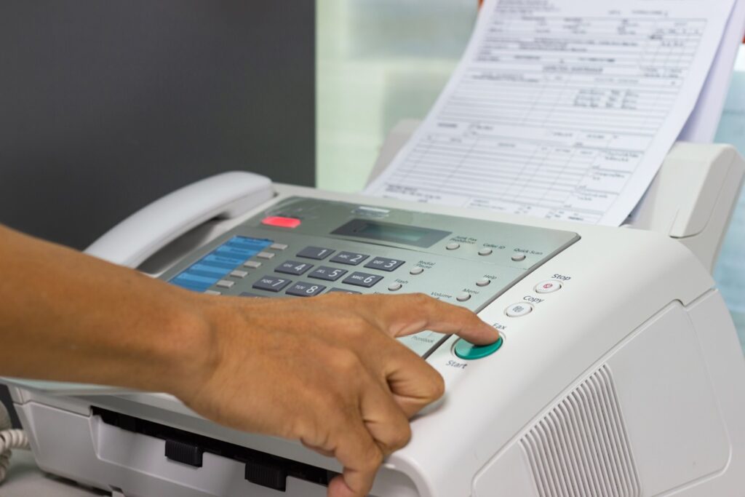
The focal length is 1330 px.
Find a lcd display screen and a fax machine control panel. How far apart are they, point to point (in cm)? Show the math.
Lcd display screen: pixel (391, 232), depth ≈ 94.1 cm
Fax machine control panel: pixel (369, 256), depth ≈ 90.3 cm
Difference across the image ≈ 2.2 cm
Depth difference = 94.1 - 90.3 = 3.8 cm
Total distance = √(difference across the image² + depth difference²) = √(2.2² + 3.8²) = 4.4 cm
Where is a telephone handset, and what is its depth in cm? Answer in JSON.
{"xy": [180, 216], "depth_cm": 98.1}
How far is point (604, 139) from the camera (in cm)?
102.6
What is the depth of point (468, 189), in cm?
105.4
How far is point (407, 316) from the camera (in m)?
0.769
